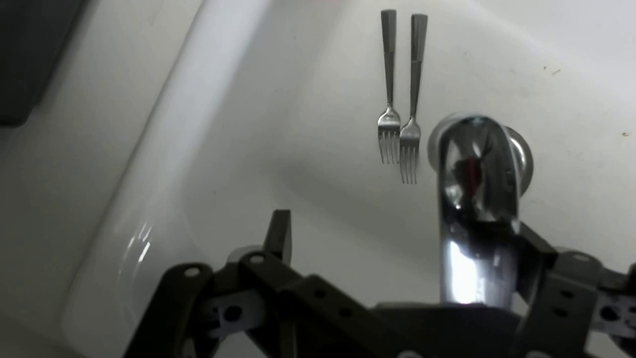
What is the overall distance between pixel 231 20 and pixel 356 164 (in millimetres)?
242

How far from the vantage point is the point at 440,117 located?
45.9 centimetres

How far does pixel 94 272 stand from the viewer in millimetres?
293

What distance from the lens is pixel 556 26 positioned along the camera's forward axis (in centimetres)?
43.9

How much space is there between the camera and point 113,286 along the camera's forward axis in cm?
29.2

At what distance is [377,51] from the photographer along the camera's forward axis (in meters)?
0.450

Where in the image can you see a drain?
[522,154]

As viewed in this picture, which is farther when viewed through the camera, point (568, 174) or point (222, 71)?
point (568, 174)

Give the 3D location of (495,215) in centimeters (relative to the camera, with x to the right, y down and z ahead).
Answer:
(6.1, 1.2, 12.8)

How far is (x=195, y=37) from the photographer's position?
27.6 centimetres

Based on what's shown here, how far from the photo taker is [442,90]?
17.90 inches

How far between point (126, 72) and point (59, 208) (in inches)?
4.95

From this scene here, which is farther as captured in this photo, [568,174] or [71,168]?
[568,174]

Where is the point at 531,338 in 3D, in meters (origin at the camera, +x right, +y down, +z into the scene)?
(0.043, 0.032, 0.074)

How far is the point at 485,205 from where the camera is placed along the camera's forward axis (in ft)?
0.420

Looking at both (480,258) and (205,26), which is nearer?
(480,258)

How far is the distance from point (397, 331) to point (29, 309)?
0.358 metres
